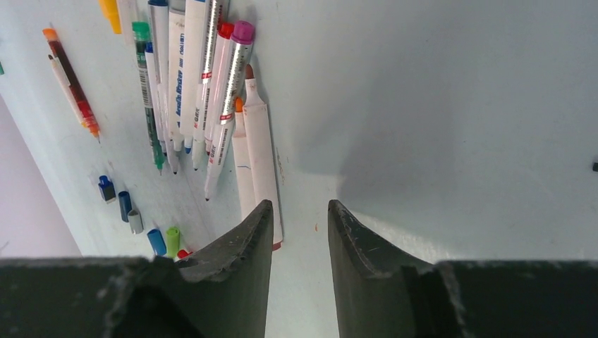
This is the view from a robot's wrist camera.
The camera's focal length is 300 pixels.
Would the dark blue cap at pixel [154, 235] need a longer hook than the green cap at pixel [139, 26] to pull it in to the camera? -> yes
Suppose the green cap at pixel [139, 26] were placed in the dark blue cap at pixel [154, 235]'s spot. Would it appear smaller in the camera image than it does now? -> yes
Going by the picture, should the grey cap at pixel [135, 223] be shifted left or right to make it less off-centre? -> right
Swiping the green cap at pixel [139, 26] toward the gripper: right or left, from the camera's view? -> right
